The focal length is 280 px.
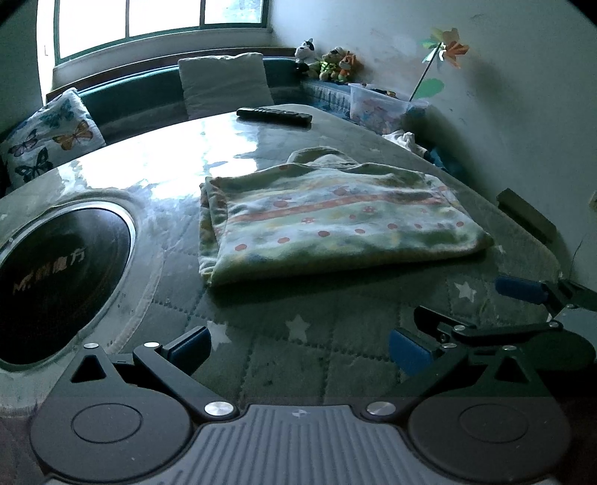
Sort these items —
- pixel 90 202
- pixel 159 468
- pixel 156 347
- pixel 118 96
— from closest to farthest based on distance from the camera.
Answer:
pixel 159 468
pixel 156 347
pixel 90 202
pixel 118 96

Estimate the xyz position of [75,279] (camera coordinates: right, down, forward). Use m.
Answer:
(-0.224, 0.018, 0.205)

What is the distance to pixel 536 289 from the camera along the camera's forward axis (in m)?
0.178

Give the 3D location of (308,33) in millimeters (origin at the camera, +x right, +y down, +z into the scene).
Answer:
(53, -1932, 1757)

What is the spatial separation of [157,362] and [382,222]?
238mm

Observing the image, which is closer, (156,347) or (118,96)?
(156,347)

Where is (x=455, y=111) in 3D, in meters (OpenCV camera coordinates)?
(0.854, -0.834, 1.205)

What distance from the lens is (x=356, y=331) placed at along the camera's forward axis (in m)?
0.205

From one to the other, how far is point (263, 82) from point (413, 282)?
1.908 m

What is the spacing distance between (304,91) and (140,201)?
2004 millimetres

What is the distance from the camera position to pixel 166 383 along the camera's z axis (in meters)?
0.068

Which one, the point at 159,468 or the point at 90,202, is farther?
the point at 90,202

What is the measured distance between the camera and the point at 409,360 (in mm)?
114

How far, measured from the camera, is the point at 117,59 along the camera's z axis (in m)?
1.451

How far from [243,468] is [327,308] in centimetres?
18.0

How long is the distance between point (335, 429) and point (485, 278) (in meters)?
0.289

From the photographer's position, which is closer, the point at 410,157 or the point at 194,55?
the point at 410,157

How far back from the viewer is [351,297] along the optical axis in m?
0.227

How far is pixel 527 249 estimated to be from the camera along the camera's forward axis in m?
0.319

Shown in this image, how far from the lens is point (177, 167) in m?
0.354

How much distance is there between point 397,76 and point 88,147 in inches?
73.87

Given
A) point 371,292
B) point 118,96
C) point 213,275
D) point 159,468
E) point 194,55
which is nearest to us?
point 159,468

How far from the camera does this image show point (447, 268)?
0.867 ft
